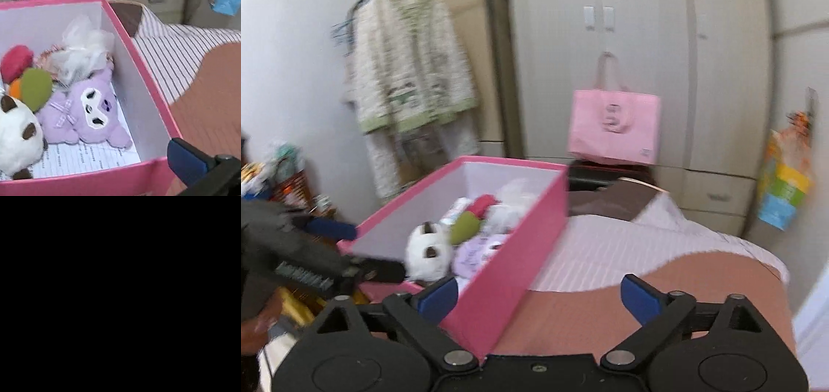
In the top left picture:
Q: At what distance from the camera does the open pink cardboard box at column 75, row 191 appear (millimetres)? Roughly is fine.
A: 190 mm
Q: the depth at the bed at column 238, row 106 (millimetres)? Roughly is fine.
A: 399 mm
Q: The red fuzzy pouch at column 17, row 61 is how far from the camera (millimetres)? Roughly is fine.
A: 358 mm
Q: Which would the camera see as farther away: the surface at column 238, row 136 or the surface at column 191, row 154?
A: the surface at column 238, row 136
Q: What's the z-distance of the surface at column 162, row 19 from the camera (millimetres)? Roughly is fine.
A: 1352 mm
